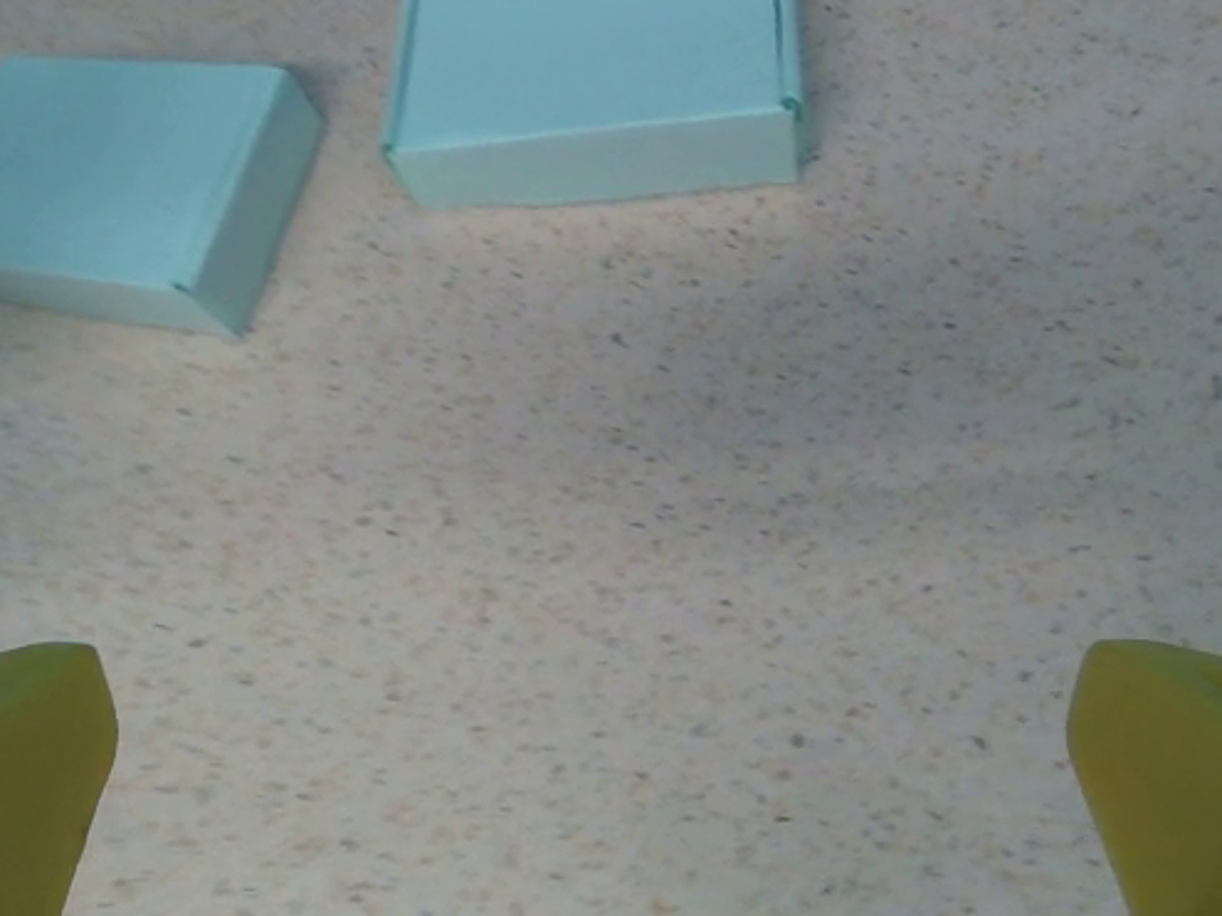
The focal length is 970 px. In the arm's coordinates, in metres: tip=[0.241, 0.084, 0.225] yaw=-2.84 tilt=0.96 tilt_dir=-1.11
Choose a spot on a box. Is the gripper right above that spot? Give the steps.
Box: pixel (611, 62)
Spot straight below the gripper: (750, 786)
Gap right in the picture ≈ -0.025 m
Gap up in the picture ≈ 0.237 m
Picture right, in the arm's axes = (cos(yaw), sin(yaw)) = (cos(-2.84), sin(-2.84)) = (-0.955, -0.297)
Picture up, in the arm's axes = (-sin(yaw), cos(yaw)) = (0.297, -0.955)
Move = gap right * picture right + gap up * picture up = -0.025 * (-0.955, -0.297) + 0.237 * (0.297, -0.955) = (0.094, -0.219) m
Target = tip + move = (0.241, 0.084) + (0.094, -0.219) = (0.335, -0.135) m
Distance to move = sqrt(0.094^2 + (-0.219)^2) = 0.238 m
Lined up (within 0.02 m)? 0.238 >= 0.02, so no
